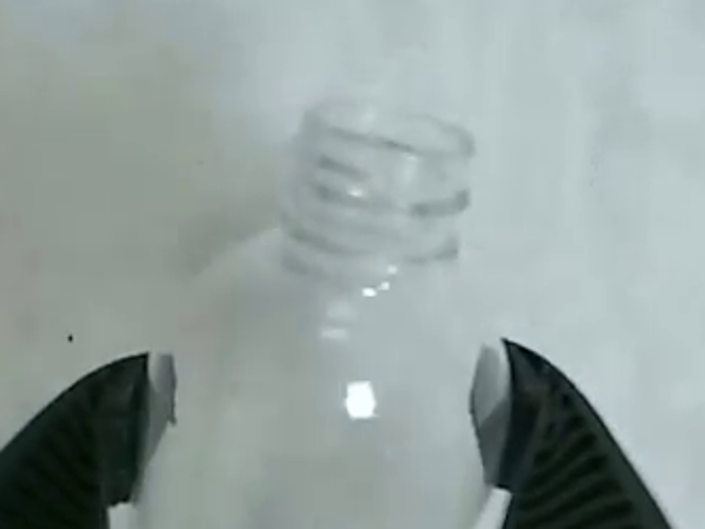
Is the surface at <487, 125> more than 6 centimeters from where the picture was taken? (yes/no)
yes

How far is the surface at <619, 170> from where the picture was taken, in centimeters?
15.0 centimeters

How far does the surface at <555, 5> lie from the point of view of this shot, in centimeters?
14.4 centimeters

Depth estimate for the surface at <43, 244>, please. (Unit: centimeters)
15.3 centimeters

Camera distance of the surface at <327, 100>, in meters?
0.147 meters

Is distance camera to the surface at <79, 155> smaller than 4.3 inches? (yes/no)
no

